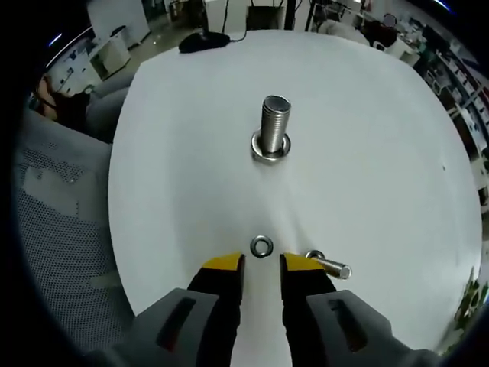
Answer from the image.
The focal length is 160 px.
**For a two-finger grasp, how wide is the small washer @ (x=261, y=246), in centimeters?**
about 1.9 centimeters

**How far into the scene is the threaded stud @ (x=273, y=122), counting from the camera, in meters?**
about 0.104 meters

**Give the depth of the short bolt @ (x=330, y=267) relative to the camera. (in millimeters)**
about 82 millimeters

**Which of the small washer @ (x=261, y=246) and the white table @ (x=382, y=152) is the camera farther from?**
the white table

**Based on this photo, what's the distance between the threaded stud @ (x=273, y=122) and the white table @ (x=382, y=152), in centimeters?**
about 16.5 centimeters

